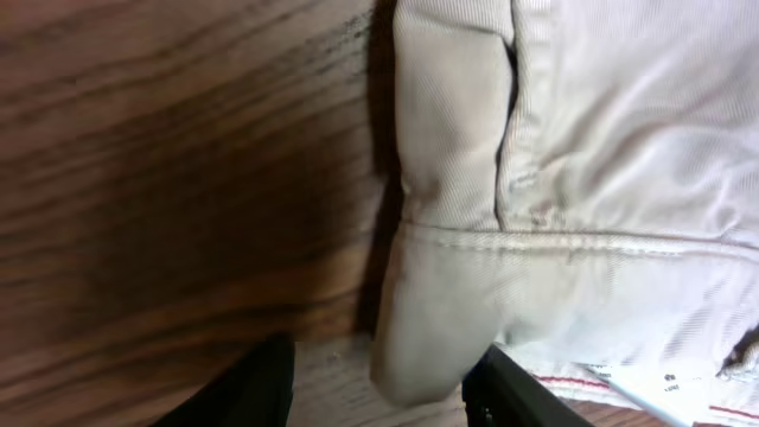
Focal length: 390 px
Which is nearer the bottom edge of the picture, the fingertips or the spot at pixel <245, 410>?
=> the spot at pixel <245, 410>
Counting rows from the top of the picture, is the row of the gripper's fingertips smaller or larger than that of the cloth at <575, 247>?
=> larger
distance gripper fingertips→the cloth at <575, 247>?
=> 55 millimetres
